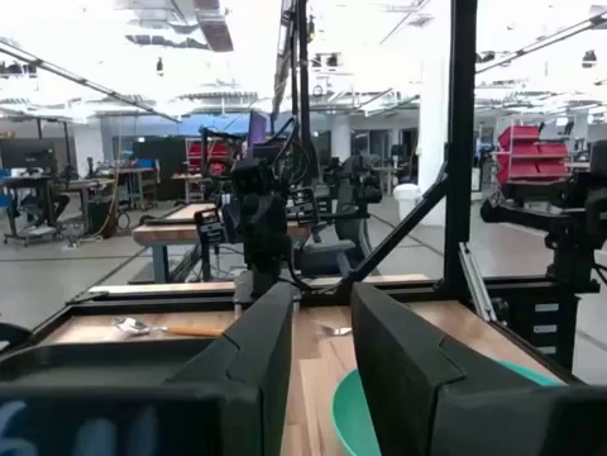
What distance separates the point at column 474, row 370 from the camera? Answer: 0.064 meters.
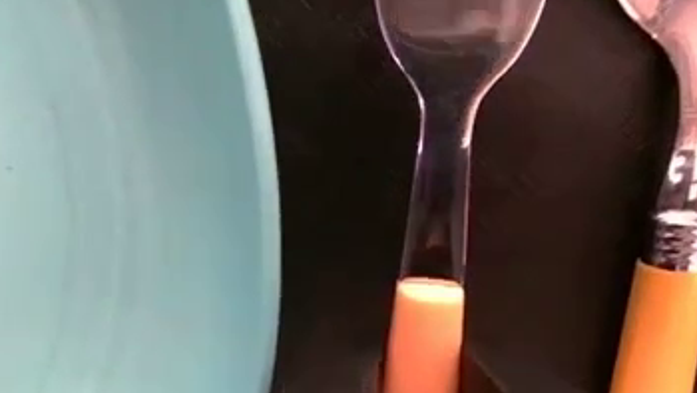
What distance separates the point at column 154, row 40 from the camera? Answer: 0.117 meters.
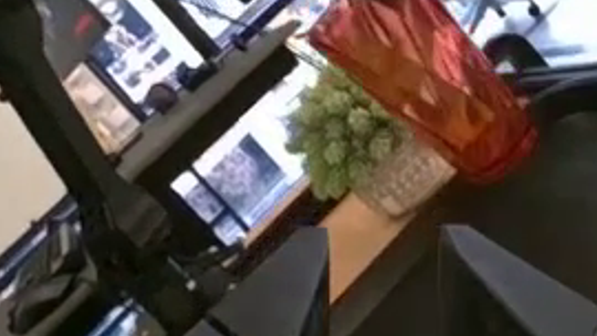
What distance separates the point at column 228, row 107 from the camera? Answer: 1.214 meters.
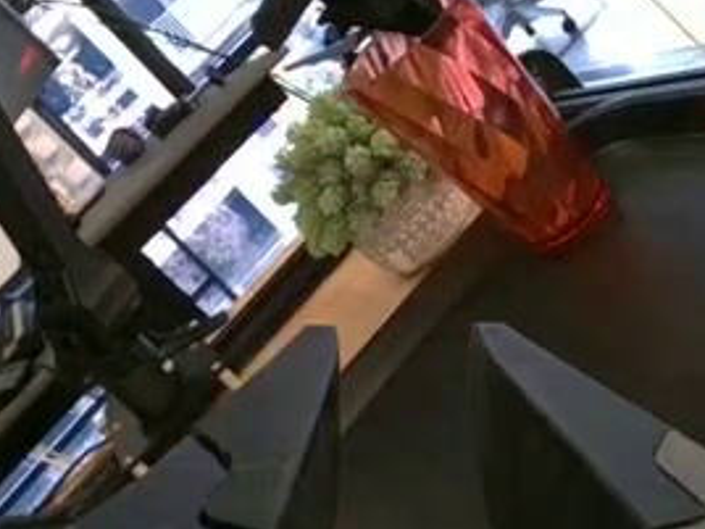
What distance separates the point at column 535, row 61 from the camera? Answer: 0.735 meters.
